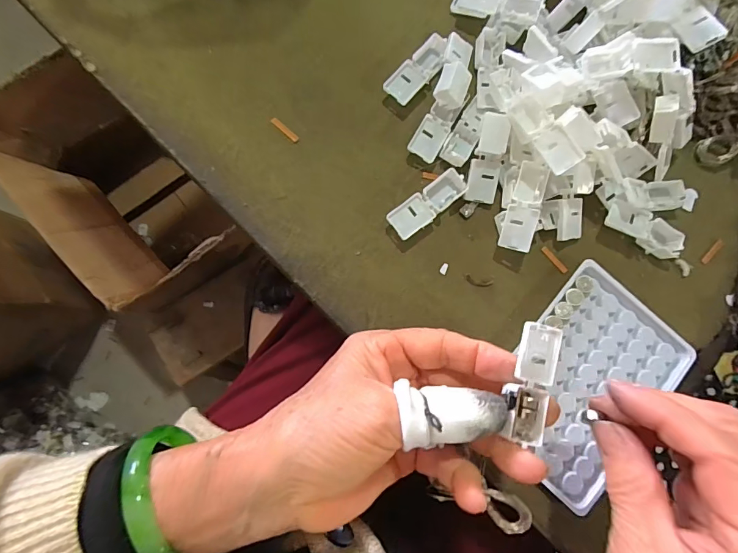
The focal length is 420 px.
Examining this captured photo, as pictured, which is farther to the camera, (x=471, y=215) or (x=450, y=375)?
(x=471, y=215)

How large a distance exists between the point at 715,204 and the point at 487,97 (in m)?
0.180

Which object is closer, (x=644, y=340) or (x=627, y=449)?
(x=627, y=449)

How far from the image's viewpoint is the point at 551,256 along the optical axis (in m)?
0.277

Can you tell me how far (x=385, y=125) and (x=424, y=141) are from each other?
1.21 inches

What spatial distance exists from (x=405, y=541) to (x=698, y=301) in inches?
10.51

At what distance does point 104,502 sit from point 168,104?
23.3 centimetres

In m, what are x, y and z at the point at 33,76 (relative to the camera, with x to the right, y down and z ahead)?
(-0.555, -0.331, 0.691)

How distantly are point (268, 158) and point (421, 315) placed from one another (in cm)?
14.2

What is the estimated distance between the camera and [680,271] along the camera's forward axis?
284mm

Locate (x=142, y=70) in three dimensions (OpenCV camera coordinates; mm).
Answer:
(-150, -136, 276)

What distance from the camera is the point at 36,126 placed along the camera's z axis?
0.723 meters

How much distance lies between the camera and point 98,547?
18.2cm

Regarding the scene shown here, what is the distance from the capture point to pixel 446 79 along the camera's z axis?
0.269 metres

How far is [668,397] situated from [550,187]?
149 mm

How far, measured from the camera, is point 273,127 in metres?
0.276

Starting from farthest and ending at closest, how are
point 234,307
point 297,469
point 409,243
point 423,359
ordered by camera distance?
1. point 234,307
2. point 409,243
3. point 423,359
4. point 297,469

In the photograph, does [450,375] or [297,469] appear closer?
[297,469]

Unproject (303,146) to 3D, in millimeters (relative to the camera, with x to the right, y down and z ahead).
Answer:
(-43, -85, 275)

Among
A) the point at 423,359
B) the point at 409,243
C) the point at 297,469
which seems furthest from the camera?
the point at 409,243

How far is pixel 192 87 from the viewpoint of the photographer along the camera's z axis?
27.9 centimetres

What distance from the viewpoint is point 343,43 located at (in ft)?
0.950

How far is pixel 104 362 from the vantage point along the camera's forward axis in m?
0.926
